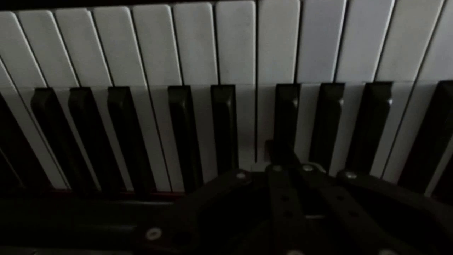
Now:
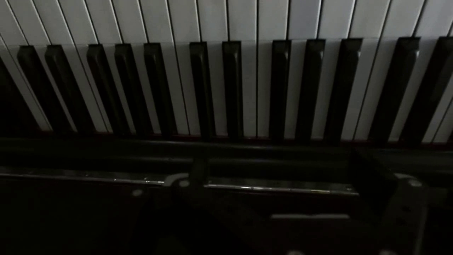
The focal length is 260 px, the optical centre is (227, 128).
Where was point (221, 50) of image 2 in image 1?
[210, 95]
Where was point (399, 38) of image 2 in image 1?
[440, 82]
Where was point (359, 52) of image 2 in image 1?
[390, 100]
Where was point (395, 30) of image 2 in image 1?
[435, 72]
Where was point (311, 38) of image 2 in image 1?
[327, 81]
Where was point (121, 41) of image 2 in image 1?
[78, 85]
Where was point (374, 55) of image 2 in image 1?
[407, 101]
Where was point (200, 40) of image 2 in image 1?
[182, 83]
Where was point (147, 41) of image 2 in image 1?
[112, 85]
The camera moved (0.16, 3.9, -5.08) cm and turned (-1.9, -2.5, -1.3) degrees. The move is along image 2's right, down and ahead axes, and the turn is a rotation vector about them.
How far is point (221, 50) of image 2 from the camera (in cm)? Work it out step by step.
In image 1: (210, 95)
Lens distortion: small
With the camera's turn undone = (210, 95) rotated by (1.9, 2.5, 1.3) degrees = (222, 86)
Disparity in y = 86 − 50 = 36 px
Pixels from centre = 86 − 128 = -42 px
Depth = (focal length × move down − pixels from centre × move ahead) ÷ disparity = (260 × 3.9 − (-42) × (-5.08)) ÷ 36 = (1014 − 213.36) ÷ 36 = 800.64 ÷ 36 = 22.2 cm
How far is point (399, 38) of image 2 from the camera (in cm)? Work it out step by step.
In image 1: (440, 82)
Lens distortion: small
With the camera's turn undone = (440, 82) rotated by (1.9, 2.5, 1.3) degrees = (462, 76)
Disparity in x = 462 − 399 = 63 px
Pixels from centre = 462 − 227 = 235 px
Depth = (focal length × move right − pixels from centre × move ahead) ÷ disparity = (260 × 0.16 − 235 × (-5.08)) ÷ 63 = (41.6 − (-1193.8)) ÷ 63 = 1235.4 ÷ 63 = 19.6 cm
